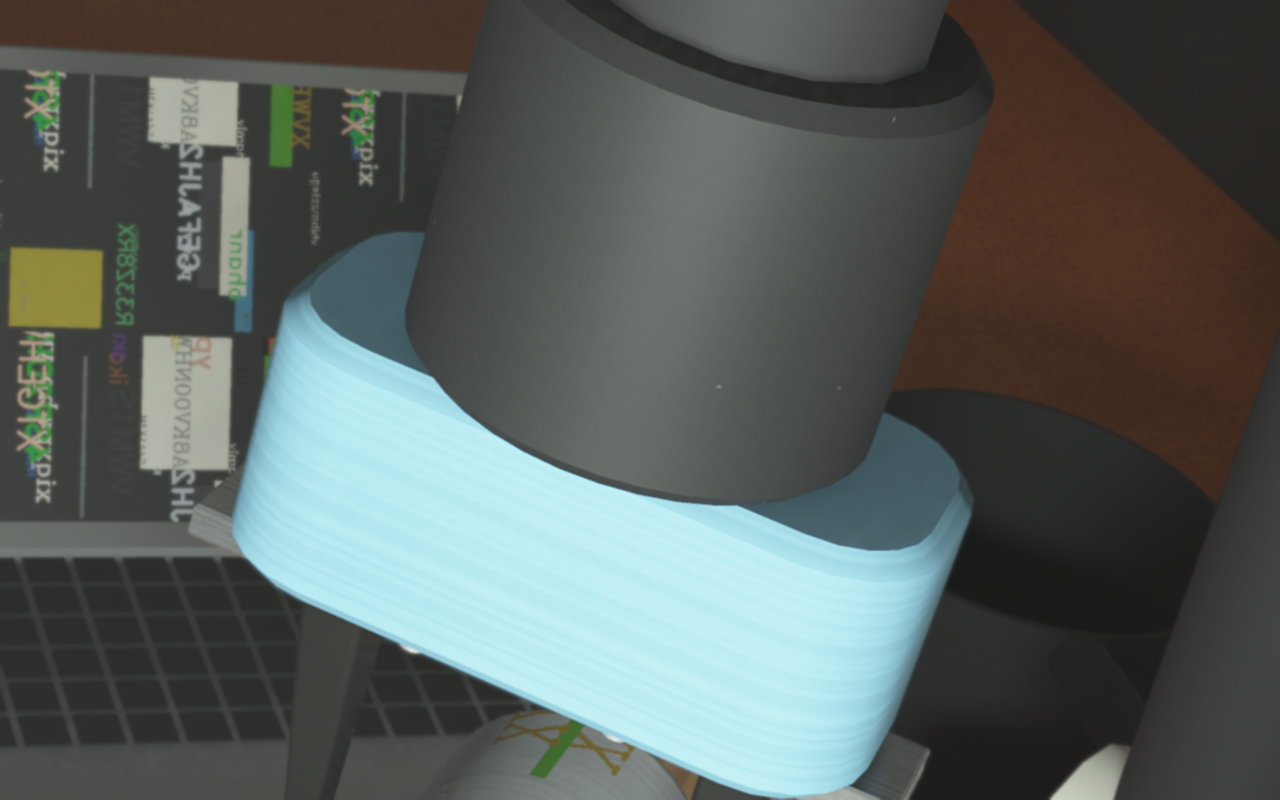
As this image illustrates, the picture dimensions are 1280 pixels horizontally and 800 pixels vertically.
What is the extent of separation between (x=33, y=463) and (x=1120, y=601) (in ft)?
1.443

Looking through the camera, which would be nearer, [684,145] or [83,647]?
[684,145]

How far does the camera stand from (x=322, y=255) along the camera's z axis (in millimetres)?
1227

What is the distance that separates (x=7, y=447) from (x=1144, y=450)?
1.466 feet

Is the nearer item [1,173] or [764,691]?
[764,691]

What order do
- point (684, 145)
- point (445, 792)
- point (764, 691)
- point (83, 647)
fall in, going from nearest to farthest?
point (684, 145) < point (764, 691) < point (445, 792) < point (83, 647)

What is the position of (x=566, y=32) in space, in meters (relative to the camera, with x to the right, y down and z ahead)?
(-0.010, -0.049, 0.425)

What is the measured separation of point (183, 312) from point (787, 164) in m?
0.807

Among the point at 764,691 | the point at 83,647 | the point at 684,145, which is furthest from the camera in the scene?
the point at 83,647

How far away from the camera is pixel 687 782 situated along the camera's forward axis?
993 millimetres

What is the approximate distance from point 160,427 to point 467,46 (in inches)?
21.18

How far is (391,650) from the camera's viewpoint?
118.1 cm

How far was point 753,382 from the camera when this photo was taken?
43.8 cm

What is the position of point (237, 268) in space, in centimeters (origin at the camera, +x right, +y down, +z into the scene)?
(-15.3, -5.0, 121.3)

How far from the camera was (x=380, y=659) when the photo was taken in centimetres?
117.4

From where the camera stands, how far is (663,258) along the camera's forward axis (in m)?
0.428

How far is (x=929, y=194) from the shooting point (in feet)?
1.435

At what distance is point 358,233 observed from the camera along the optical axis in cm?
123.2

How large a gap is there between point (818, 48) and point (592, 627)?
9.5 cm

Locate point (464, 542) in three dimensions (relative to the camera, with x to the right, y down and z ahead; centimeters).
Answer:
(-2.6, 2.1, 46.7)

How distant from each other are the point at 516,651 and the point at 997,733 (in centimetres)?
71.7

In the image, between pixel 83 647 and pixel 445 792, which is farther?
pixel 83 647

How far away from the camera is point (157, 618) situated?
1164mm
